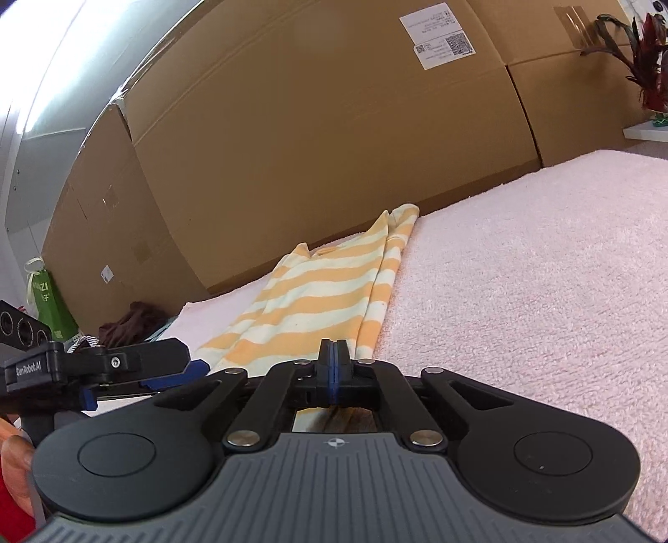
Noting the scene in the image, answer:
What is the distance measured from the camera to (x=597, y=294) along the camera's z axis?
0.10 meters

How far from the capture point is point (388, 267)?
0.824 ft

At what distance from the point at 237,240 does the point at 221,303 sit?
0.12m

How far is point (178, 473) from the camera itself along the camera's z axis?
1.63 inches

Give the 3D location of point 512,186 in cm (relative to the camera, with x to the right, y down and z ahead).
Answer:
(21.0, -10.4, 32.3)

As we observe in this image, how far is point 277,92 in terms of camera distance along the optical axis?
1.330 feet

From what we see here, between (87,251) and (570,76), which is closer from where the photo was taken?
(570,76)

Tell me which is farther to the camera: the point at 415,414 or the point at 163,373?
the point at 163,373

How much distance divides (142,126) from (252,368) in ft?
1.91

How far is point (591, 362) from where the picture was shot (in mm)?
79

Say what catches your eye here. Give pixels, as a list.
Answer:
- green bag (45, 301)

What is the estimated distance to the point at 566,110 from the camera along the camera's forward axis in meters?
0.31

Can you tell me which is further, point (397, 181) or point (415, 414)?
point (397, 181)

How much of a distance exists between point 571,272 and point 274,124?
43.4cm

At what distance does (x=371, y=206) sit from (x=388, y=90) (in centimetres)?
17.5

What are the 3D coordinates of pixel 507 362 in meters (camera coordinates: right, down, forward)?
(0.068, 0.036, 0.107)

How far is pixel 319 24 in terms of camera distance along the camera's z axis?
345 millimetres

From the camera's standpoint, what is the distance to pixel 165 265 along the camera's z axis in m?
0.66
